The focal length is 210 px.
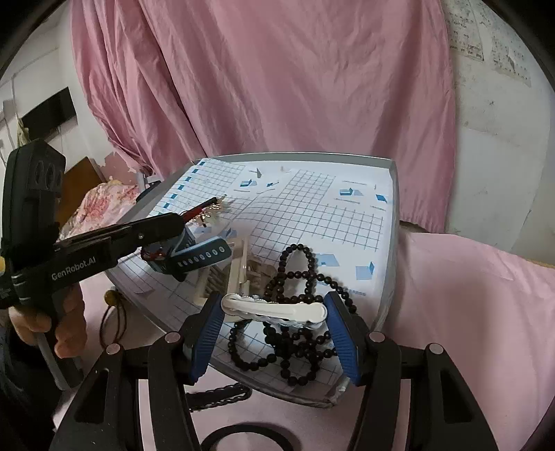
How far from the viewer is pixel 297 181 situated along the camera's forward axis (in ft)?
0.84

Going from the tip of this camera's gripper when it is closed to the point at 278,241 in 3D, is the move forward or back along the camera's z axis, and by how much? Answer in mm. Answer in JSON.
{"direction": "forward", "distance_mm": 67}

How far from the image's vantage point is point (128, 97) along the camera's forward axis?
56.3cm

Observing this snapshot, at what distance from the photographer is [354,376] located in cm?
6.1

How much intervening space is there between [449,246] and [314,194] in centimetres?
15.4

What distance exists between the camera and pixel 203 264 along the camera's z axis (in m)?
0.15

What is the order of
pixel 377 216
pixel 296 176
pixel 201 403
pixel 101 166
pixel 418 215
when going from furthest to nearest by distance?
pixel 101 166 → pixel 418 215 → pixel 296 176 → pixel 377 216 → pixel 201 403

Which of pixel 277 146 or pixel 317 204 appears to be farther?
pixel 277 146

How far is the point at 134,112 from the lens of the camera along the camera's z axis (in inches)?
23.27

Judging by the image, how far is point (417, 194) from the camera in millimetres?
587

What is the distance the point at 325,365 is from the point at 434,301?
3.52 inches

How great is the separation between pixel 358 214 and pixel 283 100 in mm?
577

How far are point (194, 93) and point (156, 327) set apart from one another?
753 mm

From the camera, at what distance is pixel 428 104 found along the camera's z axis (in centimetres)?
37.4

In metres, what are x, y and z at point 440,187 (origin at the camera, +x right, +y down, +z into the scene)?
(0.529, -0.172, 0.513)

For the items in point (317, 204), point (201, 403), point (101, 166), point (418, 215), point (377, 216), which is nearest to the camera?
point (201, 403)

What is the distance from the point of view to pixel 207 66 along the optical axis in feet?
1.76

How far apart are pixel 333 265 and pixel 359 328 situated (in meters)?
0.09

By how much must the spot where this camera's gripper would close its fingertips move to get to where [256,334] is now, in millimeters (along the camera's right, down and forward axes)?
(-13, 27, 7)

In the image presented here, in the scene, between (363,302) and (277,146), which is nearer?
(363,302)

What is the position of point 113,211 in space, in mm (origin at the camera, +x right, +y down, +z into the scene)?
(-1110, -208, 1157)

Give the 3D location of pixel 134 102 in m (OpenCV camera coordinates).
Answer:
(-0.550, -0.546, 0.568)

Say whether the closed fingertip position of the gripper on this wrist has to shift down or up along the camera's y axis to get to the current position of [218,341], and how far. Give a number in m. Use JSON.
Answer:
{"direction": "down", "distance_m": 0.035}

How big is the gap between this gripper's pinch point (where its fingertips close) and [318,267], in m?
0.05

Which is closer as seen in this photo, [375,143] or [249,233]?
[249,233]

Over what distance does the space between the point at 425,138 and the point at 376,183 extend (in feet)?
1.51

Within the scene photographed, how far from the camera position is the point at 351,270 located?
0.16m
